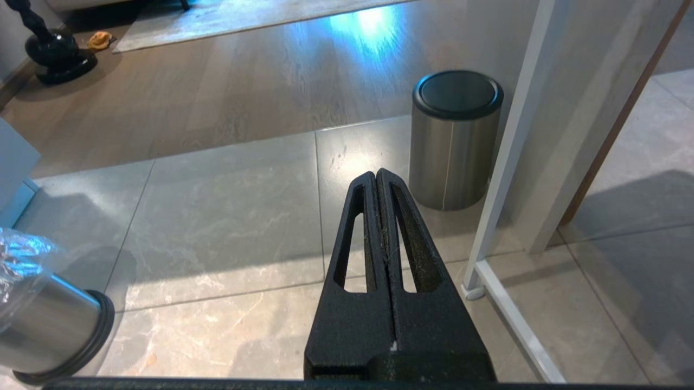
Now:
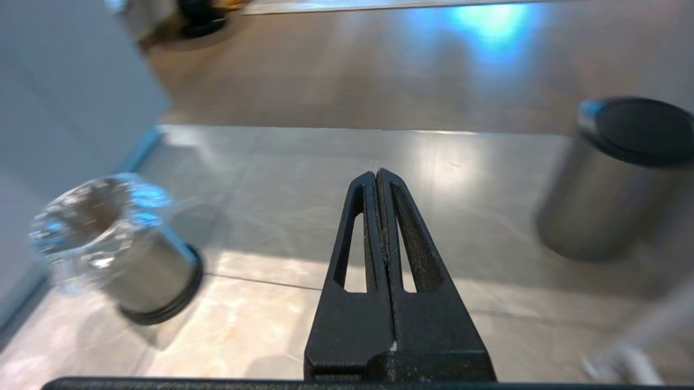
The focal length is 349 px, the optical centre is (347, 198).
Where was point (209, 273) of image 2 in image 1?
[118, 311]
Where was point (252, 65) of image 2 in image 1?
[131, 101]
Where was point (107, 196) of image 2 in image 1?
out of view
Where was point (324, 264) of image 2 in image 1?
[234, 271]
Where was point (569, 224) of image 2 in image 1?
[432, 182]
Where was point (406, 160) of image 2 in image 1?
[297, 160]
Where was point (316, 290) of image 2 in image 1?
[230, 297]
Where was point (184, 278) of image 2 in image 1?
[90, 324]
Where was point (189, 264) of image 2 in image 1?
[93, 309]
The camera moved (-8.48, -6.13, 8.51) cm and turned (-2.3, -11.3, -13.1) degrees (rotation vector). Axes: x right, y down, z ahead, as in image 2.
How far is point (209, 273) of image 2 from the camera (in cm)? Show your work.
In image 1: (118, 311)
Lens distortion: small
With the camera's turn undone = (118, 311) rotated by (2.3, 11.3, 13.1) degrees = (192, 244)
Disparity in y = 244 - 273 = -29 px
Pixels from centre = 244 - 198 = 46 px
Depth = (focal length * move down - pixels from centre * move ahead) / disparity = (349 * (-6.13) - 46 * 8.51) / (-29) = (-2139.37 - 391.46) / (-29) = -2530.83 / (-29) = 87.3 cm
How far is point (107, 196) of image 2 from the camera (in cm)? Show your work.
In image 1: out of view, so can't triangulate
Depth ~ 73.9 cm
